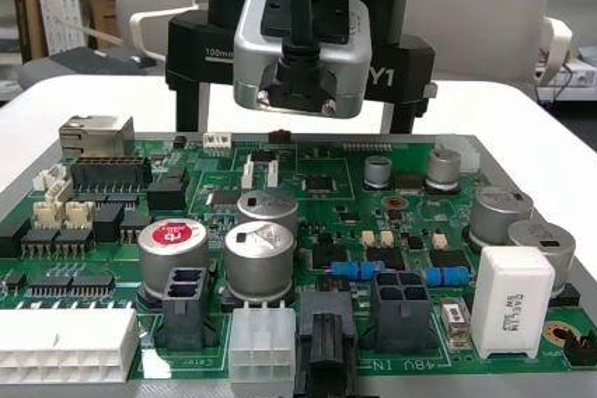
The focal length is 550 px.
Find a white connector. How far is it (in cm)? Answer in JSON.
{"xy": [259, 338], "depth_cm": 11.5}
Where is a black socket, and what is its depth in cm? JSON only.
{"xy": [401, 304], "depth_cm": 11.8}
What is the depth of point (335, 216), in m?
0.180
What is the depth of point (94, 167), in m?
0.199
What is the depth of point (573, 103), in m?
2.849
